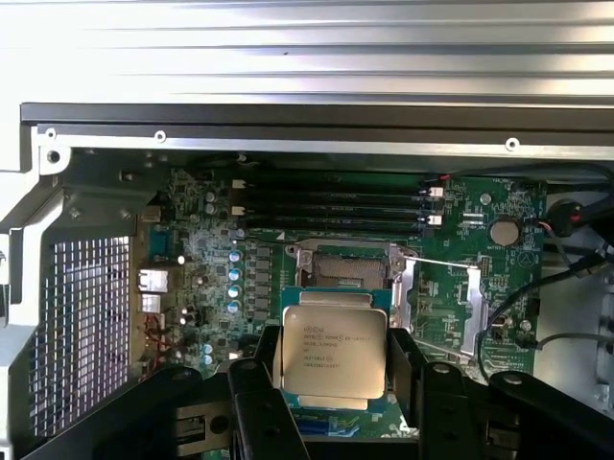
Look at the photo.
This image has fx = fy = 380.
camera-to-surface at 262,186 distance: 11.9 inches
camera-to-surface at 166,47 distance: 12.8 inches
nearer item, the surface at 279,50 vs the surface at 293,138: The surface at 293,138
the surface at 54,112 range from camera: 6.3 inches
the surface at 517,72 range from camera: 11.4 inches
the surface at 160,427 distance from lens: 3.5 inches
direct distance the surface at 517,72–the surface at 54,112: 12.2 inches
